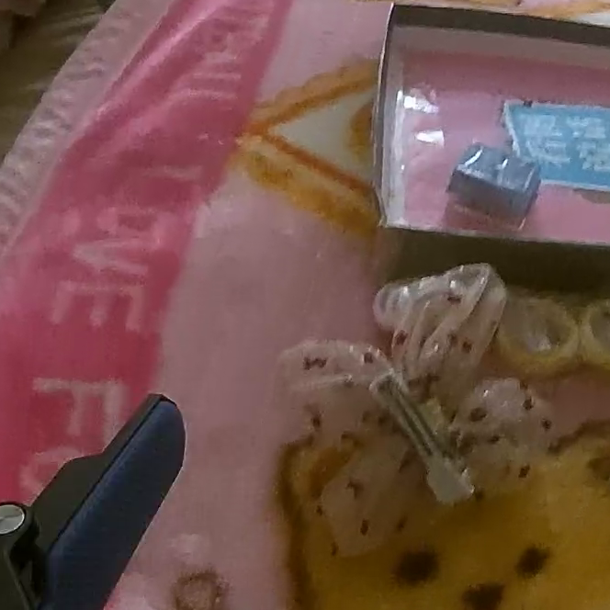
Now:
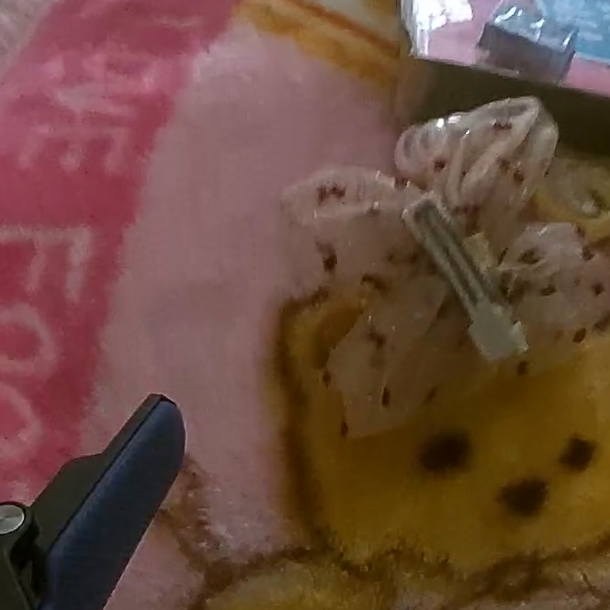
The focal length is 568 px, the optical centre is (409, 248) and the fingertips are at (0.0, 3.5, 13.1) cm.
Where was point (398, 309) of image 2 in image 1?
[370, 461]
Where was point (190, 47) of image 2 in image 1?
[192, 200]
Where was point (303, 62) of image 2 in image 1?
[292, 214]
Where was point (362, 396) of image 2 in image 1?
[346, 527]
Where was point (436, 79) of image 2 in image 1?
[405, 241]
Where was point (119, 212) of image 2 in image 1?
[142, 367]
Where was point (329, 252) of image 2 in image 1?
[315, 413]
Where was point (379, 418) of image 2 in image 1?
[360, 543]
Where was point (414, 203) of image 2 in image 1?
[379, 378]
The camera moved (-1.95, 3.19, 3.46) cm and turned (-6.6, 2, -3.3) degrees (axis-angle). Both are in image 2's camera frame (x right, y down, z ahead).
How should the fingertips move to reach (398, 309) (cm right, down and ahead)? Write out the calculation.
Match in image 1: (370, 461)
Lens distortion: too large to triangulate
Depth by eye ≈ 14.7 cm
Right of the camera = (x − centre x) × depth ÷ focal length = (398 − 409) × 14.7 ÷ 568 = -0.3 cm
Down from the camera = (y − centre y) × depth ÷ focal length = (309 − 248) × 14.7 ÷ 568 = 1.6 cm
Offset = (right, down, depth) − fingertips = (-0.3, 1.6, 14.7) − (0.0, 3.5, 13.1) = (-0.3, -1.9, 1.6) cm
Between the fingers? no
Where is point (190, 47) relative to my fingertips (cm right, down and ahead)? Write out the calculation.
Match in image 1: (192, 200)
Lens distortion: too large to triangulate
Depth by eye ≈ 25.3 cm
Right of the camera ≈ -10.8 cm
Down from the camera ≈ -9.9 cm
Offset = (right, down, depth) − fingertips = (-10.8, -9.9, 25.3) − (0.0, 3.5, 13.1) = (-10.8, -13.4, 12.2) cm
Between the fingers? no
